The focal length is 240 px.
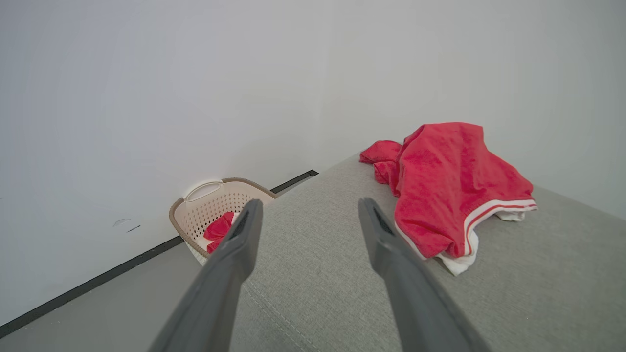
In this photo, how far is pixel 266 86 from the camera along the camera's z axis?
0.736 meters

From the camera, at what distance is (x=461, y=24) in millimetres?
540

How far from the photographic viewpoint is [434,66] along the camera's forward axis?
60.7 cm

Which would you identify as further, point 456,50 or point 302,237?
point 456,50

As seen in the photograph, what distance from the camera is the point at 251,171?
84.3 cm

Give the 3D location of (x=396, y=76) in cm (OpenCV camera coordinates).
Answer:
(23.7, -26.0, 68.1)

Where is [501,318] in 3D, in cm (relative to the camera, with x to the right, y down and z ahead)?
(17.8, 14.2, 21.9)

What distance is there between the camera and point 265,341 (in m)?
0.224

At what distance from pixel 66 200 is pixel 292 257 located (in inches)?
21.34

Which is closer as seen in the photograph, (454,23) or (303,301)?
(303,301)

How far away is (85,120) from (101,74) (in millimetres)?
96

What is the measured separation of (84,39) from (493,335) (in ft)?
2.343

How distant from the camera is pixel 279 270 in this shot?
273mm

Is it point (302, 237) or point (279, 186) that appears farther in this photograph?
point (279, 186)

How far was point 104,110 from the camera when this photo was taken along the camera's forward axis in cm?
47.9

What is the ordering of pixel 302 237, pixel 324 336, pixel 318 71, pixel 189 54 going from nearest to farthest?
pixel 324 336, pixel 302 237, pixel 189 54, pixel 318 71

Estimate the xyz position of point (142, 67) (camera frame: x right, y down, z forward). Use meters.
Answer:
(-0.354, -0.210, 0.495)

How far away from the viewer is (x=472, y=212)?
0.980 ft

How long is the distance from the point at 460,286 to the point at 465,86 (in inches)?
20.22

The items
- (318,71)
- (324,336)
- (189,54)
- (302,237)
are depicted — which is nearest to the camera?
(324,336)

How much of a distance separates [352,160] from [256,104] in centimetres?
39.3

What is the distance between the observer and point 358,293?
24.4 cm

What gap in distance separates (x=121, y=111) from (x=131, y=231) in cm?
31.9
